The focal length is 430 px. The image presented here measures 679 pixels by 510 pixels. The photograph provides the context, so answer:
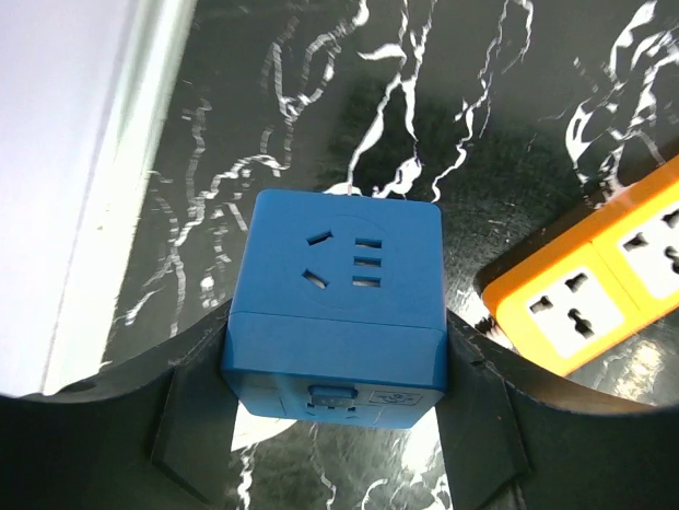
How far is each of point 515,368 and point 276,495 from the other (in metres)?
0.238

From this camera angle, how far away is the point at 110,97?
9.76 inches

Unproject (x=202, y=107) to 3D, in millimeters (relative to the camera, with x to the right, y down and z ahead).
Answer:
(-76, -82, 239)

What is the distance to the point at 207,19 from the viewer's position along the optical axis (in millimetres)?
231

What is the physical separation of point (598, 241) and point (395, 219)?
12.0 centimetres

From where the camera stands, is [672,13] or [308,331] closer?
[308,331]

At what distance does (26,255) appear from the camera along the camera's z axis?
0.863 ft

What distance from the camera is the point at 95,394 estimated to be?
0.066 metres

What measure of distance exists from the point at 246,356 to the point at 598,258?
0.550 ft

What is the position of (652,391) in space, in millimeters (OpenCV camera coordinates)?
(171, 75, 228)

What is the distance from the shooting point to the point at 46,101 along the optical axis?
23.9 centimetres

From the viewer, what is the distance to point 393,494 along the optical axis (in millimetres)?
259

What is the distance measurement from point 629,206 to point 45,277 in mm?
331

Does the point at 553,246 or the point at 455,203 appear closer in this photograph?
the point at 553,246

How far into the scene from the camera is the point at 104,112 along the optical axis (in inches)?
9.81

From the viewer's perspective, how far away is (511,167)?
0.221 metres

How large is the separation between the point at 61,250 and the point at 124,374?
0.755 ft

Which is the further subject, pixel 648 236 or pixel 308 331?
pixel 648 236

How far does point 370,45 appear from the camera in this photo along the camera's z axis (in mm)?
222

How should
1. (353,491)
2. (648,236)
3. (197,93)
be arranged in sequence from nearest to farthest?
(648,236) → (197,93) → (353,491)

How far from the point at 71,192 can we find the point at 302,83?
0.155m

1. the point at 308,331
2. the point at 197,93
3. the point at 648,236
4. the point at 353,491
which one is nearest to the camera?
the point at 308,331

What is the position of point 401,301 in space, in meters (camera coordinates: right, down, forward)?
(0.017, 0.013, 0.115)
